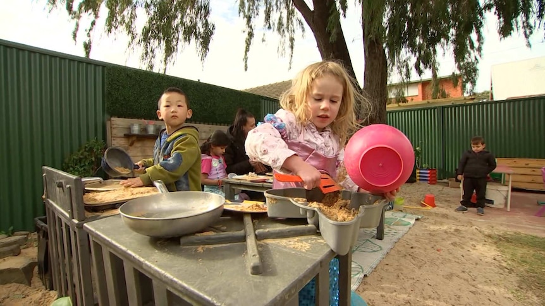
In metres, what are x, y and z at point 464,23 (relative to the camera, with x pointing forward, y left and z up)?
(3.66, -2.66, 1.80)

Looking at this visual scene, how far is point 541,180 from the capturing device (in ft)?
21.0

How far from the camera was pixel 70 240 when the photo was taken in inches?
50.1

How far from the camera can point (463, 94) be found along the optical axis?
24.0 ft

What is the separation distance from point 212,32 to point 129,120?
300 centimetres

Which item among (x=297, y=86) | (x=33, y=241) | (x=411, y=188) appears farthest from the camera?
(x=411, y=188)

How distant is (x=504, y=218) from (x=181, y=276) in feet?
18.6

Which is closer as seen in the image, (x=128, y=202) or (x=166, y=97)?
(x=128, y=202)

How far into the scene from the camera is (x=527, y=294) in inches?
83.9

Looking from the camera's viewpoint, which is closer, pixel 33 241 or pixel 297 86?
pixel 297 86

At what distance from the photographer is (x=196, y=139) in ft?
5.96

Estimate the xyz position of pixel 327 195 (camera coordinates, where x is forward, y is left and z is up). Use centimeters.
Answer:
(103, -21, -17)

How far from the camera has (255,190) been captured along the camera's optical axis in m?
2.94

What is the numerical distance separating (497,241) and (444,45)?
115 inches

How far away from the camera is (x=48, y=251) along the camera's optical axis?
2047mm

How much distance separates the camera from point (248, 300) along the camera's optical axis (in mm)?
476

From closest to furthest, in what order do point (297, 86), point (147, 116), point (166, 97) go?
point (297, 86) < point (166, 97) < point (147, 116)

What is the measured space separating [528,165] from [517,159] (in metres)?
0.26

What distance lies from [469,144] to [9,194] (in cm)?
1045

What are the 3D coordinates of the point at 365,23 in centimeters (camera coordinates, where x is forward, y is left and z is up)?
(355, -125, 175)

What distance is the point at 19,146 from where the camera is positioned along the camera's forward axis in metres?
3.42

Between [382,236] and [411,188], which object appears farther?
[411,188]

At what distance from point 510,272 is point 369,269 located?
1.34m
